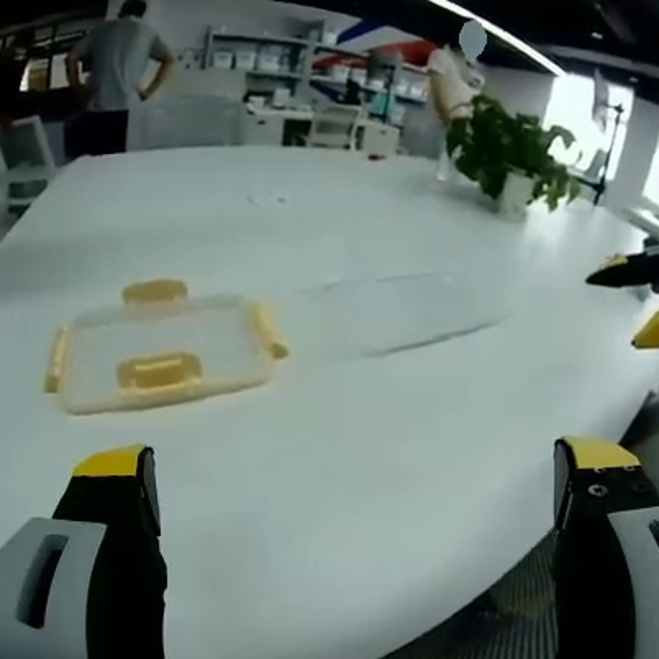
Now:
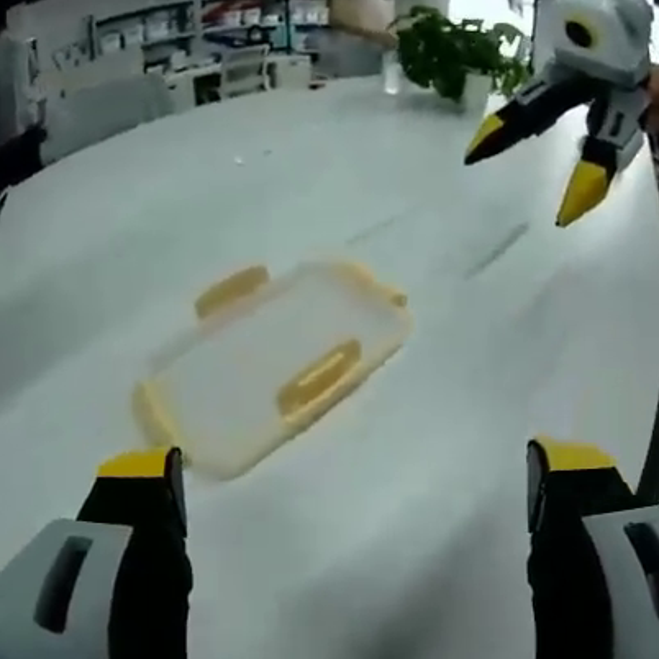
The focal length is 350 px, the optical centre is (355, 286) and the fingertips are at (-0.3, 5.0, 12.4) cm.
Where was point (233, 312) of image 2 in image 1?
[150, 310]
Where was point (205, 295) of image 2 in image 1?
[129, 287]
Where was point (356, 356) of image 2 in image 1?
[195, 371]
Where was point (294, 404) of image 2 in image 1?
[131, 382]
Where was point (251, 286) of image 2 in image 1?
[170, 295]
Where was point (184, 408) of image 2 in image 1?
[77, 357]
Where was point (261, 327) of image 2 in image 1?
[163, 329]
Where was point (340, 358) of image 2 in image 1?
[176, 363]
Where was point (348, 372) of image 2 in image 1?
[184, 382]
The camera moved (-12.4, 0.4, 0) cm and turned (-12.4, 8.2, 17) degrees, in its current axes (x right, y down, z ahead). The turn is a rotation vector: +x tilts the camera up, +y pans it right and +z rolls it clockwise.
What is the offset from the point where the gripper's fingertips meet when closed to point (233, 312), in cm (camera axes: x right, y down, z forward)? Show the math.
In image 1: (150, 310)
Lens distortion: too large to triangulate
Depth by eye ≈ 25.0 cm
Right of the camera ≈ -9.2 cm
Down from the camera ≈ 1.9 cm
From the fingertips = (right, down, depth) - fingertips = (-9.2, 1.9, 25.0) - (-0.3, 5.0, 12.4) = (-8.9, -3.1, 12.6) cm
Between the fingers? no
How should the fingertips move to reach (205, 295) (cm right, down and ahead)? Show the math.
In image 1: (129, 287)
Lens distortion: too large to triangulate
Depth by eye ≈ 22.4 cm
Right of the camera ≈ -10.3 cm
Down from the camera ≈ 0.6 cm
From the fingertips = (right, down, depth) - fingertips = (-10.3, 0.6, 22.4) - (-0.3, 5.0, 12.4) = (-10.0, -4.4, 10.0) cm
Between the fingers? no
